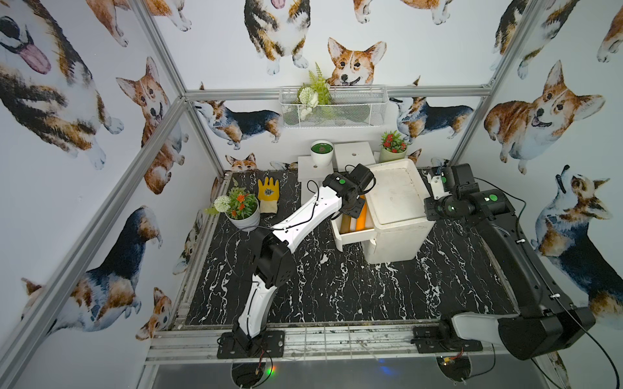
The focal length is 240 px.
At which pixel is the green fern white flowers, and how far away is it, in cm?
(317, 91), 82.7 cm
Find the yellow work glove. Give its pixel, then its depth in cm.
(268, 191), 113.2 cm
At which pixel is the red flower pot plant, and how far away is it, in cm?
(393, 146), 95.0 cm
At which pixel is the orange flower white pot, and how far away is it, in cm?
(242, 209), 92.3 cm
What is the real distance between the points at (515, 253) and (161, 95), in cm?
108.5
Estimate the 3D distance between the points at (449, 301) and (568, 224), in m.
0.417
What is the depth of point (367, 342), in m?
0.764
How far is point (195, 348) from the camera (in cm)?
76.7
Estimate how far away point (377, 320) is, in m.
0.803
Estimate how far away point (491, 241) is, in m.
0.478
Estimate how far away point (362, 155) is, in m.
0.975
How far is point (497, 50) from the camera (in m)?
0.860
